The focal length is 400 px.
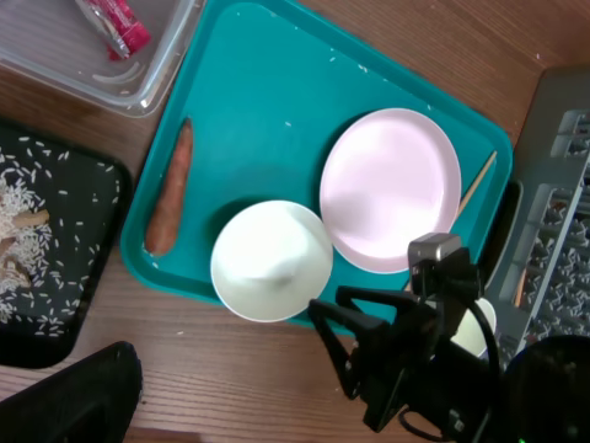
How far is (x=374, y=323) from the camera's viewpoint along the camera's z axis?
277mm

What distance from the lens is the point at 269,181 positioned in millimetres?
416

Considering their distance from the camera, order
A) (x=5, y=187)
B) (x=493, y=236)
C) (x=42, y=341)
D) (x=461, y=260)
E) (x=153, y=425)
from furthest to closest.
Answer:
1. (x=493, y=236)
2. (x=153, y=425)
3. (x=42, y=341)
4. (x=5, y=187)
5. (x=461, y=260)

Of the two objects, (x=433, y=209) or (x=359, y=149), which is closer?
(x=359, y=149)

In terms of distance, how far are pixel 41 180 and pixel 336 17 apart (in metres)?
0.316

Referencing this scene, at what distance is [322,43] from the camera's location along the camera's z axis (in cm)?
40.9

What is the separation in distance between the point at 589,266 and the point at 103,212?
2.200 feet

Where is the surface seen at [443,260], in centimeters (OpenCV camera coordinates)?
(9.5, 2.5, 24.9)

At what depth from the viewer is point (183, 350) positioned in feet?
1.385

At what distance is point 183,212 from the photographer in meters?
0.394

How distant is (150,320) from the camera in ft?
1.334

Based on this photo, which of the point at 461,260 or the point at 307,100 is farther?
the point at 307,100

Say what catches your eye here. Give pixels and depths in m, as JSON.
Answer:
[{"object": "pinkish plate", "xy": [391, 188], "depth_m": 0.459}]

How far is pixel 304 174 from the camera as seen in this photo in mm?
427

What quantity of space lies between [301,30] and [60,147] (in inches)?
9.66

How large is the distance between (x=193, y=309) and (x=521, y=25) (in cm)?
52.9

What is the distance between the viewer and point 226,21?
37.7 centimetres

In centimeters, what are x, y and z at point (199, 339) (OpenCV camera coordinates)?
(-9.8, 12.2, 42.5)
